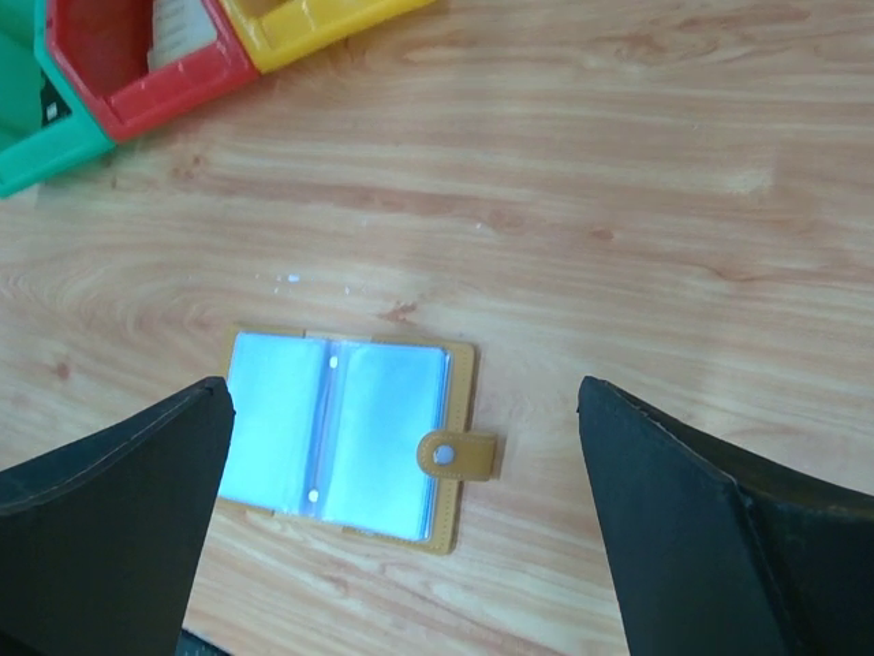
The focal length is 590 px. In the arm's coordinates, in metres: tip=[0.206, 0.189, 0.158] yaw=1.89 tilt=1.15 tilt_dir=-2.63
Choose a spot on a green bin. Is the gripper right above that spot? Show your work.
Green bin: at (25, 151)
Going straight down, the gripper lands at: (514, 427)
Error right in the picture ≈ -0.326 m
Error up in the picture ≈ 0.195 m
Picture right, in the arm's axes = (cos(yaw), sin(yaw)) = (cos(1.89), sin(1.89)) = (-0.314, 0.949)
Picture up, in the arm's axes = (-sin(yaw), cos(yaw)) = (-0.949, -0.314)
Move = error right × picture right + error up × picture up = -0.326 × (-0.314, 0.949) + 0.195 × (-0.949, -0.314) = (-0.083, -0.371) m
Target = tip + move = (0.206, 0.189) + (-0.083, -0.371) = (0.123, -0.182) m
Length of the move = √((-0.083)² + (-0.371)²) = 0.380 m
Lined up (within 0.02 m)? 0.380 ≥ 0.02, so no
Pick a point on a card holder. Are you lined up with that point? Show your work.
Card holder: at (355, 454)
Going straight down, the gripper lands at: (514, 427)
Error right in the picture ≈ -0.082 m
Error up in the picture ≈ -0.012 m
Picture right, in the arm's axes = (cos(yaw), sin(yaw)) = (cos(1.89), sin(1.89)) = (-0.314, 0.949)
Picture up, in the arm's axes = (-sin(yaw), cos(yaw)) = (-0.949, -0.314)
Move = error right × picture right + error up × picture up = -0.082 × (-0.314, 0.949) + (-0.012) × (-0.949, -0.314) = (0.037, -0.074) m
Target = tip + move = (0.206, 0.189) + (0.037, -0.074) = (0.243, 0.115) m
Length of the move = √(0.037² + (-0.074)²) = 0.083 m
Lined up (within 0.02 m)? 0.083 ≥ 0.02, so no
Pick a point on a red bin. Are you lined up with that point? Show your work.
Red bin: at (97, 37)
Going straight down, the gripper lands at: (514, 427)
Error right in the picture ≈ -0.258 m
Error up in the picture ≈ 0.261 m
Picture right, in the arm's axes = (cos(yaw), sin(yaw)) = (cos(1.89), sin(1.89)) = (-0.314, 0.949)
Picture up, in the arm's axes = (-sin(yaw), cos(yaw)) = (-0.949, -0.314)
Move = error right × picture right + error up × picture up = -0.258 × (-0.314, 0.949) + 0.261 × (-0.949, -0.314) = (-0.167, -0.327) m
Target = tip + move = (0.206, 0.189) + (-0.167, -0.327) = (0.039, -0.138) m
Length of the move = √((-0.167)² + (-0.327)²) = 0.367 m
Lined up (within 0.02 m)? 0.367 ≥ 0.02, so no
